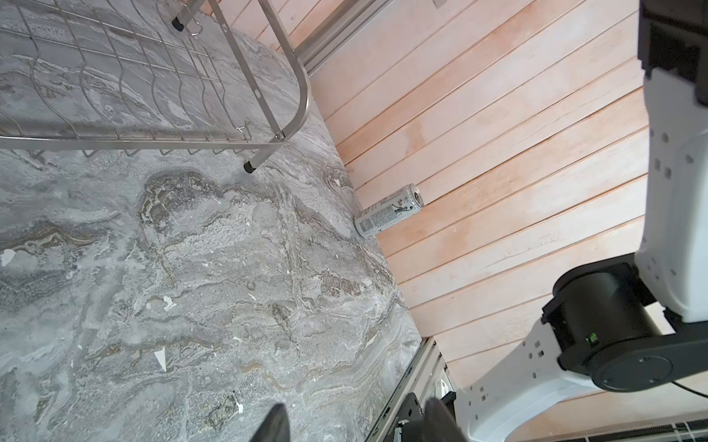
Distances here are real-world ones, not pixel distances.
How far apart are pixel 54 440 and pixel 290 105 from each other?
61.7 centimetres

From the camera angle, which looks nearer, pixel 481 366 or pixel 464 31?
pixel 464 31

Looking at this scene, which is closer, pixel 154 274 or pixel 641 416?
pixel 154 274

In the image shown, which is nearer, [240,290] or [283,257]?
[240,290]

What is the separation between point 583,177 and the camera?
663 mm

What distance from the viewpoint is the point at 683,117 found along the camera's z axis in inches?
7.00

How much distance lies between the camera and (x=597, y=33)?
63.4 cm

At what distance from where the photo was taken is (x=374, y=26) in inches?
31.73

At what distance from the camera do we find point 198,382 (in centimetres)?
31.0

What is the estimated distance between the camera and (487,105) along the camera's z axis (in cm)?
72.2

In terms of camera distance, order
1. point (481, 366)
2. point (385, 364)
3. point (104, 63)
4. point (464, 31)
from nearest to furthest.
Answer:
point (104, 63), point (385, 364), point (464, 31), point (481, 366)

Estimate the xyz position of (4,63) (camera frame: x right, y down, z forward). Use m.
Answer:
(-0.307, -0.129, 0.294)

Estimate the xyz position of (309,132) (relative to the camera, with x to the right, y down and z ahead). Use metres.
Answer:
(-0.098, -0.177, 0.720)

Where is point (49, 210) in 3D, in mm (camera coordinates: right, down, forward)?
(-253, -8, 274)

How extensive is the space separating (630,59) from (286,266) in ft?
2.366

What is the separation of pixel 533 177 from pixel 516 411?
0.480m

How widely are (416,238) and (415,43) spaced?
1.411ft

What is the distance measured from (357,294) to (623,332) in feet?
1.322

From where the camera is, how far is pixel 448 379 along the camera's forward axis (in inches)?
30.28

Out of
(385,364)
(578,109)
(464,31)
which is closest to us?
(385,364)

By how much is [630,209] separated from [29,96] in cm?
90.4

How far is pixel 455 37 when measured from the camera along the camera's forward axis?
737 millimetres

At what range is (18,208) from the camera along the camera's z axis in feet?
0.845
